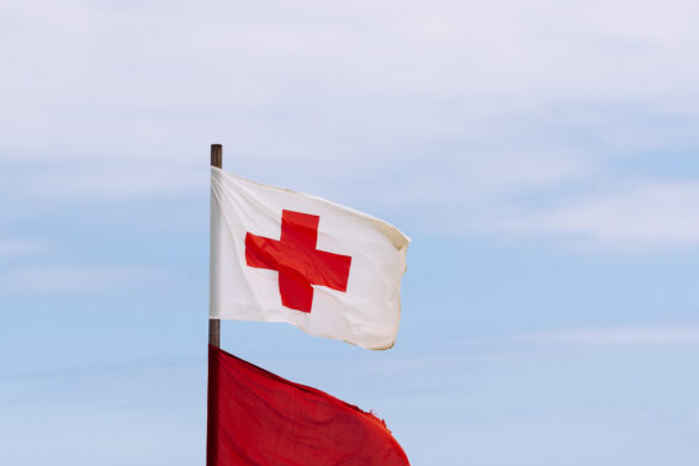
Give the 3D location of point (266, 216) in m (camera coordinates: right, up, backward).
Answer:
(-1.10, 0.22, -15.92)

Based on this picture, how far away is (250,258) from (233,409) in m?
2.02

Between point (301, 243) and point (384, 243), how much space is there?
3.77ft

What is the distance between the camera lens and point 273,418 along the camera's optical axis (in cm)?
1577

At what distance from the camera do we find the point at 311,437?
15.9 meters

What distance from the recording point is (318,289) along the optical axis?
15956mm

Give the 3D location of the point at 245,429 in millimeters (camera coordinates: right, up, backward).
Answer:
(-1367, -2603, -15747)

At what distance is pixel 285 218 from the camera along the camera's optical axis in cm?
1596

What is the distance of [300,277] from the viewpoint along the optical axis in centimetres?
1592

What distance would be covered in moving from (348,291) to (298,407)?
5.51 feet

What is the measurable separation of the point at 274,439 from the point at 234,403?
708 mm

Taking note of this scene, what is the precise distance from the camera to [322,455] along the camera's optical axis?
15919mm

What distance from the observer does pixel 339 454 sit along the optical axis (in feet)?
52.4

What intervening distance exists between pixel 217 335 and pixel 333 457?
226 centimetres

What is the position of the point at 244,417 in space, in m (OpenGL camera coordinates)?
(-1.38, -2.44, -15.74)

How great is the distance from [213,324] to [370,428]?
253cm

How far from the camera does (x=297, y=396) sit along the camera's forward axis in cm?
1586

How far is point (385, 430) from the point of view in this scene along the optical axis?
53.0 feet
